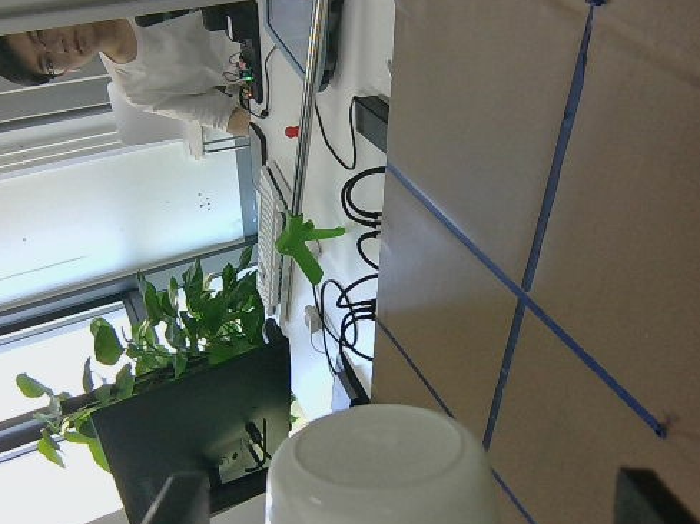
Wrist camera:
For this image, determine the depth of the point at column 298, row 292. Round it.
144 centimeters

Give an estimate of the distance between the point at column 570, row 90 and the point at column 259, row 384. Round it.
80 centimeters

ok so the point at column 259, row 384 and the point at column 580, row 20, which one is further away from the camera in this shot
the point at column 259, row 384

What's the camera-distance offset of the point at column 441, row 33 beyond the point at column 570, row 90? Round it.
11 centimeters

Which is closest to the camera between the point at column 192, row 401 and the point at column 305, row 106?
the point at column 305, row 106

